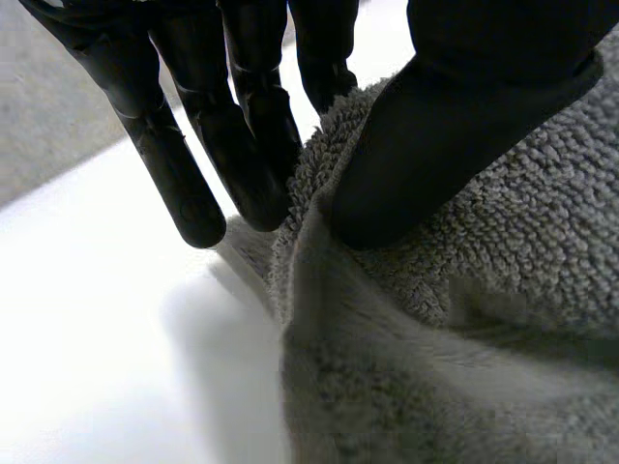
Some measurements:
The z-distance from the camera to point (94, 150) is 0.55 metres.
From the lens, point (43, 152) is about 0.51 metres away.
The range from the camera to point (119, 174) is 0.47 metres.
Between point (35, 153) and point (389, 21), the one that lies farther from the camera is point (389, 21).
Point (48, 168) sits 0.52 metres from the camera.
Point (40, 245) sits 0.39 metres from the camera.
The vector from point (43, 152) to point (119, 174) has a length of 0.14 metres.
